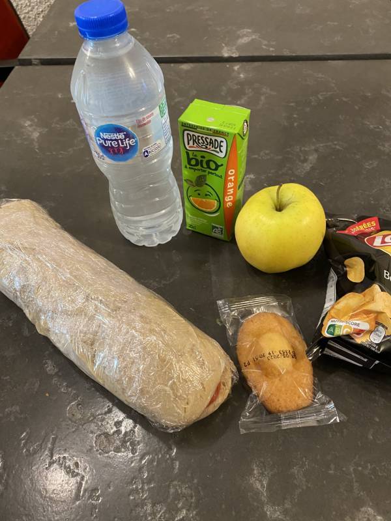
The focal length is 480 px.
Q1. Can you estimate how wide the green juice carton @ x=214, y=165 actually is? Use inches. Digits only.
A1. 2.1

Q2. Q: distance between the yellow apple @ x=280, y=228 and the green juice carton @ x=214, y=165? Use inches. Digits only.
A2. 3.0

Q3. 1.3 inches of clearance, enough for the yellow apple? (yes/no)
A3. no

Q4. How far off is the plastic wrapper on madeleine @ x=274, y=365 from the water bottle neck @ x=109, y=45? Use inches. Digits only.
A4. 11.5

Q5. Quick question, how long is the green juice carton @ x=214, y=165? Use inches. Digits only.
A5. 4.4

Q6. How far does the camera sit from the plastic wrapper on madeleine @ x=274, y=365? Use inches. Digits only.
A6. 14.2

